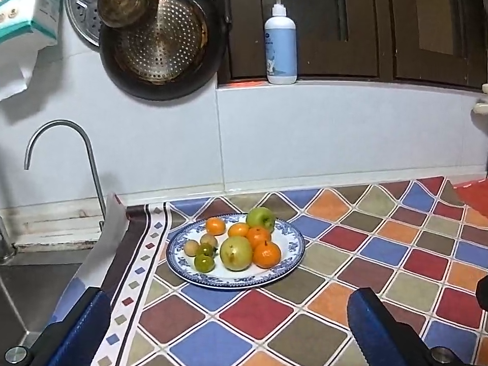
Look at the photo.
the green apple located at [236, 249] width across:
4.6cm
the blue-and-white plate distance to camera:
51.4cm
true distance the green apple located at [236, 249] to the blue-and-white plate located at [287, 236]:
11.8cm
the green apple located at [236, 249] camera distance:
43.5cm
